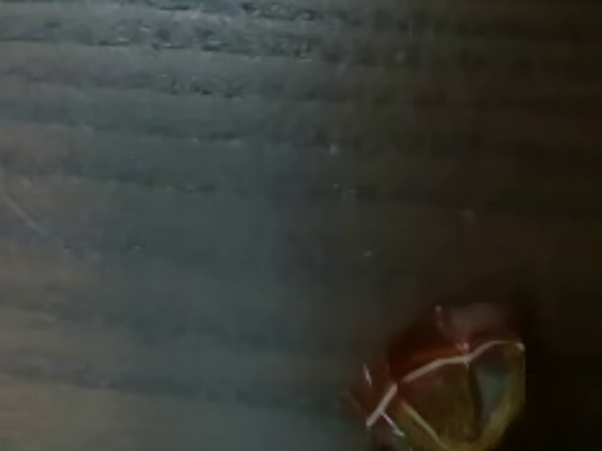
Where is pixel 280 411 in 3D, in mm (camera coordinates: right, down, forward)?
(-2, 21, 99)

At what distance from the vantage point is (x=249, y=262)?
0.308ft

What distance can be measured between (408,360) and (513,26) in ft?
0.119

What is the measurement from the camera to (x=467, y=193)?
86 mm

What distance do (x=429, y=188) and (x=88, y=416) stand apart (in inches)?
1.94

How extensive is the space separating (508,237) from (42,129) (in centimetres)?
4.9

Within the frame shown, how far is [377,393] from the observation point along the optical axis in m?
0.090

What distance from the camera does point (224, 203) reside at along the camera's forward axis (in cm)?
9.2

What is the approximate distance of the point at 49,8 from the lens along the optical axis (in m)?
0.089

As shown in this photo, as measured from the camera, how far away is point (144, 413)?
10.4 cm

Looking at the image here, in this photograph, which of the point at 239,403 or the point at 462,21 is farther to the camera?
the point at 239,403

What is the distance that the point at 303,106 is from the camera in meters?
0.087

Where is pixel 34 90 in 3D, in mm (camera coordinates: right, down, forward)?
(-26, -14, 93)

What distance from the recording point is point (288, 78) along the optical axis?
8.6cm

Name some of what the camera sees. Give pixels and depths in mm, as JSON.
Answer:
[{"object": "counter", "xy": [62, 57], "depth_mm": 91}]

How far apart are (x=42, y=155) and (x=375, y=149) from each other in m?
0.035
